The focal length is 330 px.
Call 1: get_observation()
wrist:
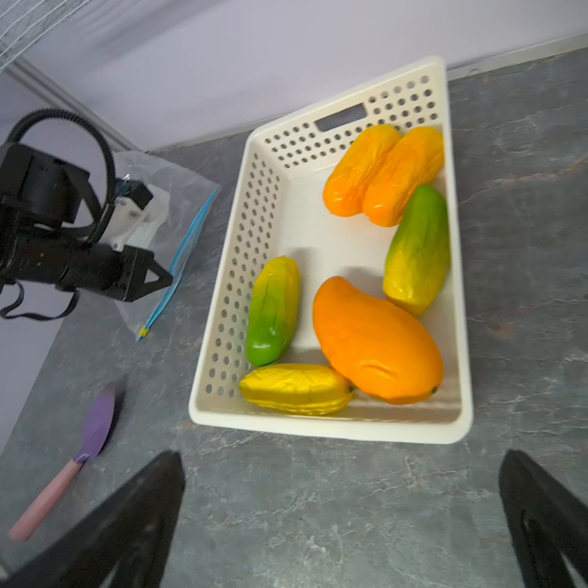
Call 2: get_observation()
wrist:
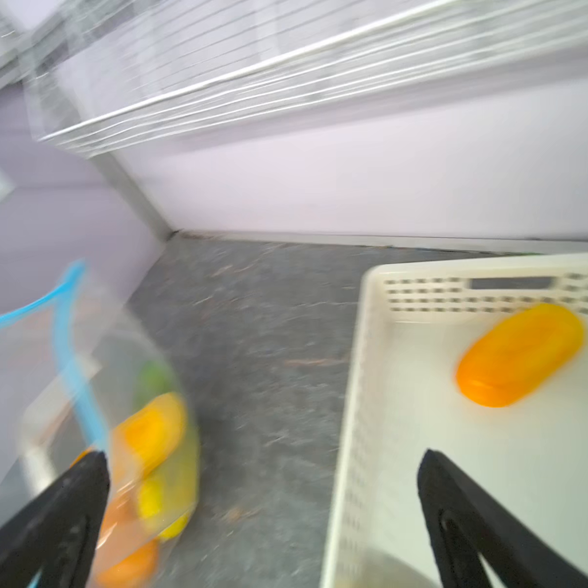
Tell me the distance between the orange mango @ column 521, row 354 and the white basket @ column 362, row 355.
12.8 centimeters.

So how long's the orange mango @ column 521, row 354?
11.5 centimeters.

